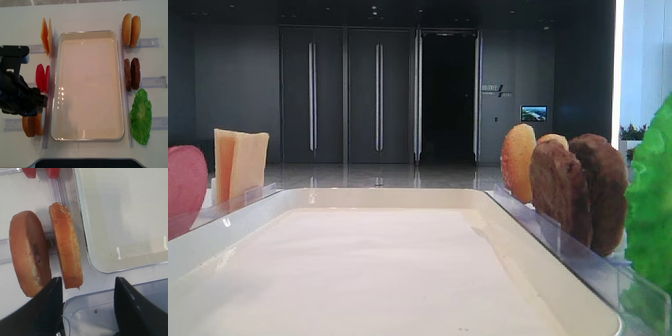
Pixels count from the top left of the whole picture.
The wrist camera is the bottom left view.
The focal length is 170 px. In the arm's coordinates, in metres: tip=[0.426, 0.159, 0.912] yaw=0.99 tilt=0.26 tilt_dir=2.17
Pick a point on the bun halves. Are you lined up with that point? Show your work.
Bun halves: at (46, 252)
Spot straight below the gripper: (84, 268)
Offset right in the picture ≈ -0.044 m
Offset up in the picture ≈ 0.005 m
Picture right, in the arm's axes = (cos(yaw), sin(yaw)) = (cos(0.99), sin(0.99)) = (0.549, 0.836)
Picture up, in the arm's axes = (-sin(yaw), cos(yaw)) = (-0.836, 0.549)
Move = offset right * picture right + offset up * picture up = -0.044 * (0.549, 0.836) + 0.005 * (-0.836, 0.549) = (-0.028, -0.034) m
Target = tip + move = (0.426, 0.159) + (-0.028, -0.034) = (0.398, 0.125) m
Length of the move = sqrt((-0.028)^2 + (-0.034)^2) = 0.044 m
Lined up (within 0.02 m)? 0.044 >= 0.02, so no
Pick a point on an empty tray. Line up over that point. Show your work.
Empty tray: at (136, 214)
Spot straight below the gripper: (84, 268)
Offset right in the picture ≈ 0.086 m
Offset up in the picture ≈ 0.054 m
Picture right, in the arm's axes = (cos(yaw), sin(yaw)) = (cos(0.99), sin(0.99)) = (0.549, 0.836)
Picture up, in the arm's axes = (-sin(yaw), cos(yaw)) = (-0.836, 0.549)
Move = offset right * picture right + offset up * picture up = 0.086 * (0.549, 0.836) + 0.054 * (-0.836, 0.549) = (0.002, 0.102) m
Target = tip + move = (0.426, 0.159) + (0.002, 0.102) = (0.428, 0.261) m
Length of the move = sqrt(0.002^2 + 0.102^2) = 0.102 m
Lined up to begin with (within 0.02 m)? 0.102 >= 0.02, so no
